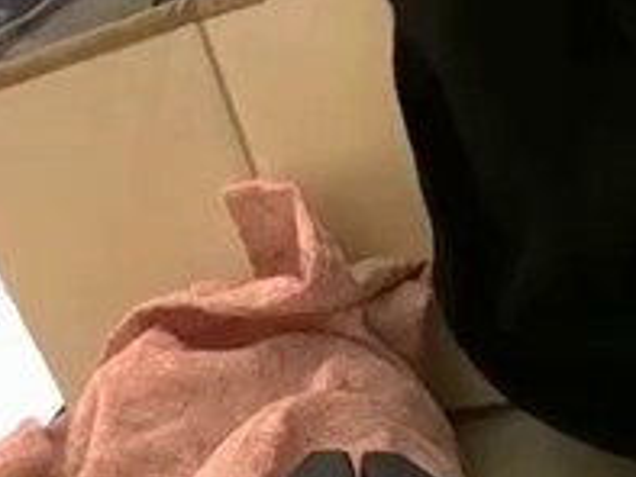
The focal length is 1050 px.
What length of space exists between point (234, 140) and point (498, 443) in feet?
0.551

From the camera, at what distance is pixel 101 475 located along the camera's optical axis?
33.4cm

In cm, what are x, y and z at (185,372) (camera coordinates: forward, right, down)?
(36.6, -4.8, 4.8)

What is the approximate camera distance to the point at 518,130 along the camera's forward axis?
355 millimetres

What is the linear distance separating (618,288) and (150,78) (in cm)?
19.8

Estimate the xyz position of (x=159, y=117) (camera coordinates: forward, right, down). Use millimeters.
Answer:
(430, -66, -49)

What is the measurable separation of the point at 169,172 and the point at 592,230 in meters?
0.177

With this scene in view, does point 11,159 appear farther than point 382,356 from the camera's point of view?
Yes

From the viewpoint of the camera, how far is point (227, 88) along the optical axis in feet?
1.373

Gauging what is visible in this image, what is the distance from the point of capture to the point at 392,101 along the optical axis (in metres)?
0.406

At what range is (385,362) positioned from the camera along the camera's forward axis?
1.235 feet

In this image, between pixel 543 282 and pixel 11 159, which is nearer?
pixel 543 282

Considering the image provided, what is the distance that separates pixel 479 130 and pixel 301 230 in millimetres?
74

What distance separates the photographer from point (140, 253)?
460 mm

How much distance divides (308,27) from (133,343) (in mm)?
135

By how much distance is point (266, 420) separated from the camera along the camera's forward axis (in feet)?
1.009

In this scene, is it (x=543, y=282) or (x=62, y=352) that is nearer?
(x=543, y=282)

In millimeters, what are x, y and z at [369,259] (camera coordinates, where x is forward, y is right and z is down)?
(436, 20, 9)

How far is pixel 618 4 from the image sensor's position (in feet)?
1.133

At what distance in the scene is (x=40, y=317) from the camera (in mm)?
486

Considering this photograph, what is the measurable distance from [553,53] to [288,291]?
0.121m
